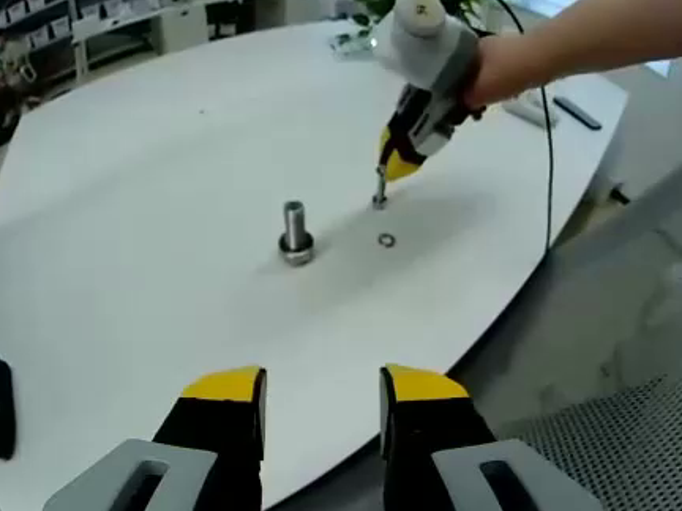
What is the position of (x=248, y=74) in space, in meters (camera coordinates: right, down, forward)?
(-0.222, -0.436, 0.705)

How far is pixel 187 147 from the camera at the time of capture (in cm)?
48.3

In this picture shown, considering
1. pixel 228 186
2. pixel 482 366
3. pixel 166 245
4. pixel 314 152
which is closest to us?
pixel 482 366

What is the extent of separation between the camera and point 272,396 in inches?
10.07

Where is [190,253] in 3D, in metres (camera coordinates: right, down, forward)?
(-0.167, 0.000, 0.346)

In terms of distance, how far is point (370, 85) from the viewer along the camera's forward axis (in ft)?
2.200

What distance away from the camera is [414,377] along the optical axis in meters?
0.096

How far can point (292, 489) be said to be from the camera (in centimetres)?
20.7

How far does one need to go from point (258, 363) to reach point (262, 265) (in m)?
0.108

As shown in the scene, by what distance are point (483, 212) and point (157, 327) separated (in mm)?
407

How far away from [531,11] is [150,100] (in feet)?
8.289

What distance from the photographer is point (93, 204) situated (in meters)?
0.389

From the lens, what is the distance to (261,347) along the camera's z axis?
283mm

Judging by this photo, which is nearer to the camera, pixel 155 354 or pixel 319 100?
pixel 155 354

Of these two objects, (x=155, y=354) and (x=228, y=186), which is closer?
(x=155, y=354)

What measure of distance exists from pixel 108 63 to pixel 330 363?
16.916 ft

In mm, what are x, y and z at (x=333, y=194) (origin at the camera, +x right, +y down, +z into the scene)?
(-9, -76, 418)

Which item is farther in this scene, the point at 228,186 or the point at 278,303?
the point at 228,186

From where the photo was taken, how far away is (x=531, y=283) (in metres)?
0.337

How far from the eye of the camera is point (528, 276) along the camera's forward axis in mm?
344

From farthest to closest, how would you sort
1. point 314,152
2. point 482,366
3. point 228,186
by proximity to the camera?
point 314,152 → point 228,186 → point 482,366

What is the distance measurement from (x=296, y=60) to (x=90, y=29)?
97.41 inches
